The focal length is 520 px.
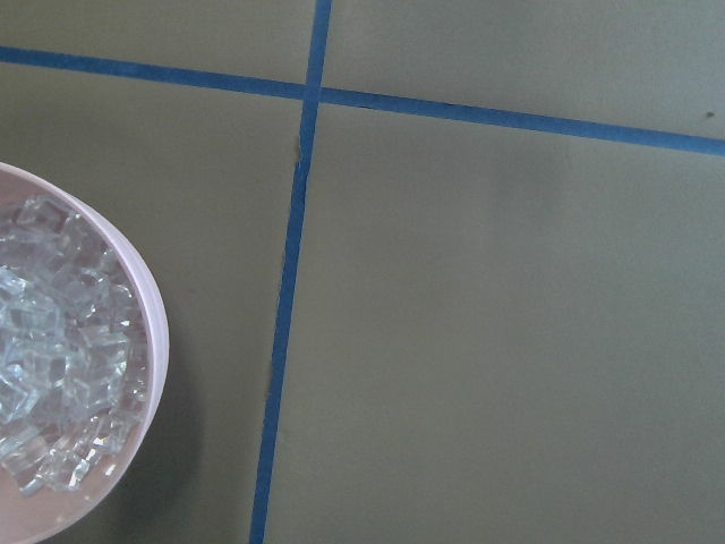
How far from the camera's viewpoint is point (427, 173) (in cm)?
34.7

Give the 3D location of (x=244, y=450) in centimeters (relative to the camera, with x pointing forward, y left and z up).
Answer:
(35.8, 8.2, -12.3)

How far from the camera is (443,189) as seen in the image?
0.35 metres

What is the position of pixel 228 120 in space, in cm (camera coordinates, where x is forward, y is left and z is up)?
(34.5, 8.9, 9.8)

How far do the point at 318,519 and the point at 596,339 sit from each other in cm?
22.6

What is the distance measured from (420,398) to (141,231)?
21.9cm

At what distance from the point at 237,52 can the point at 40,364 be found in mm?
225

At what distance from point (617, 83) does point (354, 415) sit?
11.08 inches

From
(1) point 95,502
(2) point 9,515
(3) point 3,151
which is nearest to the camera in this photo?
(1) point 95,502

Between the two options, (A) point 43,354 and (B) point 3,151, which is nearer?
(A) point 43,354

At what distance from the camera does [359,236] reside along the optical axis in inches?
13.75

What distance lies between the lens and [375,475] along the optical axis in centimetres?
35.9

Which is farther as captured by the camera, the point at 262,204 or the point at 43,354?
the point at 262,204

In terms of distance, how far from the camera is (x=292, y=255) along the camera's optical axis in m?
0.35

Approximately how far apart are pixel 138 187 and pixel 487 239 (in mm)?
234

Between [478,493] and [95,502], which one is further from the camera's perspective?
[478,493]

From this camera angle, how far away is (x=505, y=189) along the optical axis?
347 mm

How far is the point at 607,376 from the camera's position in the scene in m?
0.35

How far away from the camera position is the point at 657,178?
1.136 feet

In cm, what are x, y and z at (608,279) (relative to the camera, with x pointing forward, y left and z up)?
(35.1, -16.4, -0.6)

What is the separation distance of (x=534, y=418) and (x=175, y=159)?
297 mm

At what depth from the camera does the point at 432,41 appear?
341mm

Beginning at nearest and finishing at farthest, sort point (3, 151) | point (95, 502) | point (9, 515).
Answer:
1. point (95, 502)
2. point (9, 515)
3. point (3, 151)
